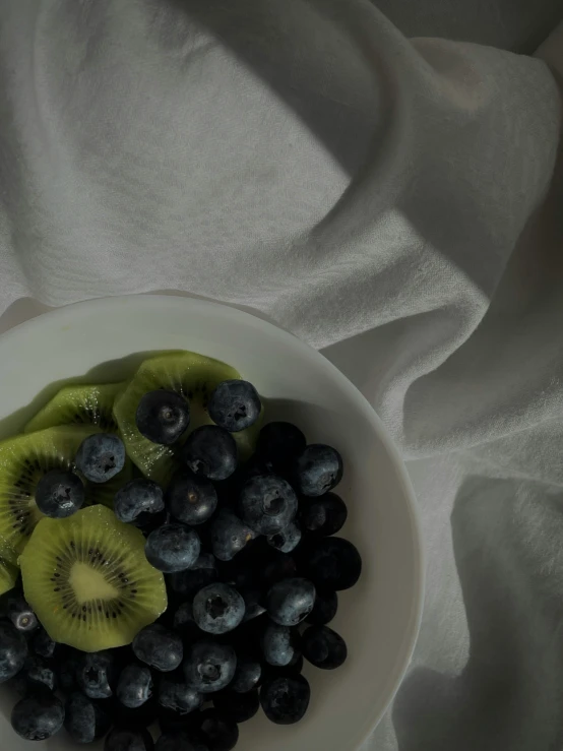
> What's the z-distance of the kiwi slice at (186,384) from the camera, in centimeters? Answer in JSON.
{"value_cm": 32.8}
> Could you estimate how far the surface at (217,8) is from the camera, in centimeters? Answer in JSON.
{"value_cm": 32.4}
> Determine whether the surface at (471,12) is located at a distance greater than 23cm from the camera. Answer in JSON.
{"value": true}
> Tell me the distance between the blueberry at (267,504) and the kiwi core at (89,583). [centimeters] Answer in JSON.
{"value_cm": 5.9}
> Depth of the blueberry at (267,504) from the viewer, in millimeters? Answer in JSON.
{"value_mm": 315}
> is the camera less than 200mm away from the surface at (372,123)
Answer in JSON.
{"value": false}
